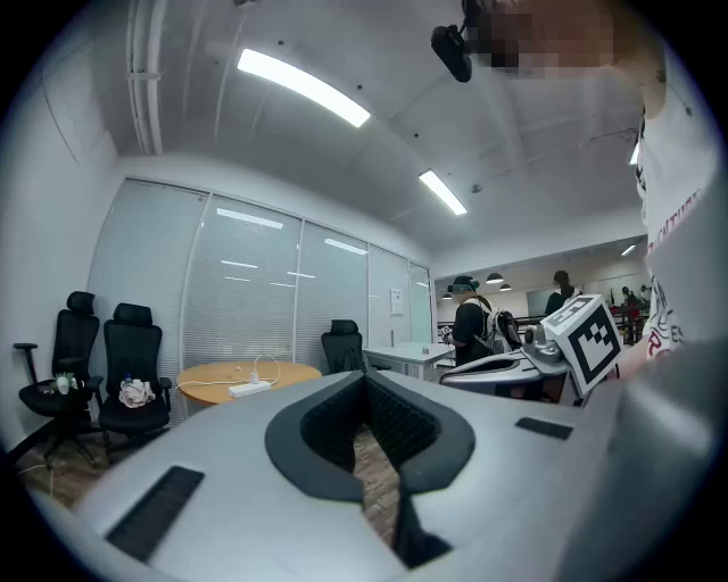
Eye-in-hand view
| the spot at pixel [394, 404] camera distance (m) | 0.07 |
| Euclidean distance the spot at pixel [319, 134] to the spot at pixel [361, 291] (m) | 2.37 |
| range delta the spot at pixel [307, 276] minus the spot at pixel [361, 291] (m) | -0.50 |
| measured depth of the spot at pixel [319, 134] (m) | 1.90 |
